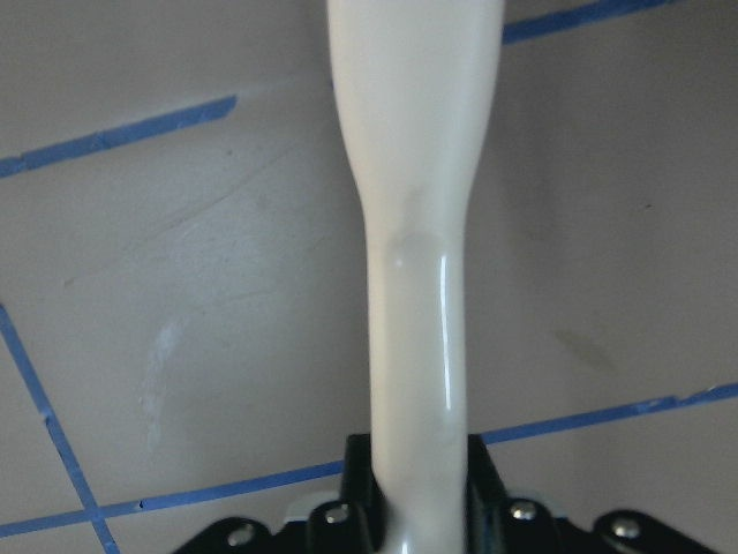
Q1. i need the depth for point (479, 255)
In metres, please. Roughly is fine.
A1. Roughly 0.31 metres.

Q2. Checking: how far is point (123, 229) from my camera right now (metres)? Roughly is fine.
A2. About 0.31 metres.

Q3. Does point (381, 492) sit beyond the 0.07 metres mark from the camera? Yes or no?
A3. Yes.

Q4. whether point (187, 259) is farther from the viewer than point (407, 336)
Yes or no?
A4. Yes.

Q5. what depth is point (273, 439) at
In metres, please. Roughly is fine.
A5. Looks like 0.35 metres.

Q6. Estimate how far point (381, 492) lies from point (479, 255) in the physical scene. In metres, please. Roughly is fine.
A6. 0.20 metres

